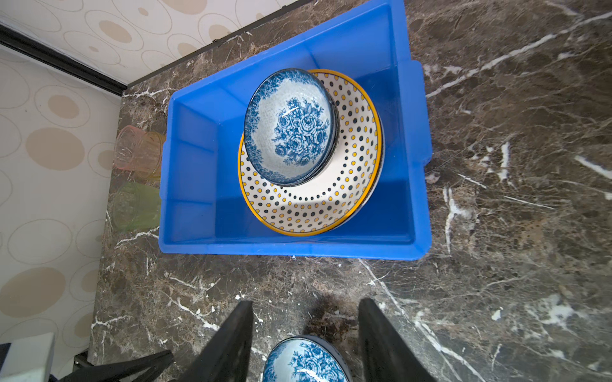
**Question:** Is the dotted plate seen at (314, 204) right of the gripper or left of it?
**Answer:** right

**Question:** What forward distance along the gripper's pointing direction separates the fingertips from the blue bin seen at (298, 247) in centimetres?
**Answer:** 11.0

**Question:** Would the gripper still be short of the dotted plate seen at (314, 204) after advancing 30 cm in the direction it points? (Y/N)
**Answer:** N

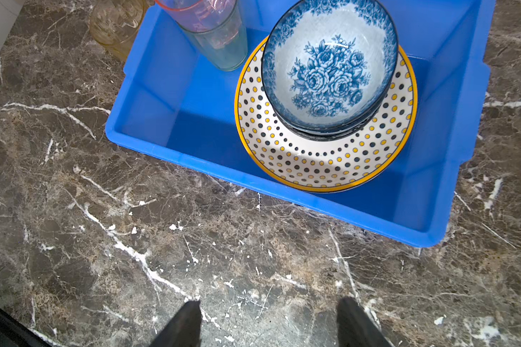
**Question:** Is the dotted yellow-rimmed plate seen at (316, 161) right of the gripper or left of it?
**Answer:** right

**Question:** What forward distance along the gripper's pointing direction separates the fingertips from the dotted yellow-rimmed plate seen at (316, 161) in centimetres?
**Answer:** 20.4

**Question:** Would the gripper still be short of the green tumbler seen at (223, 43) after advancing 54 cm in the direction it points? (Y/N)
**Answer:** N

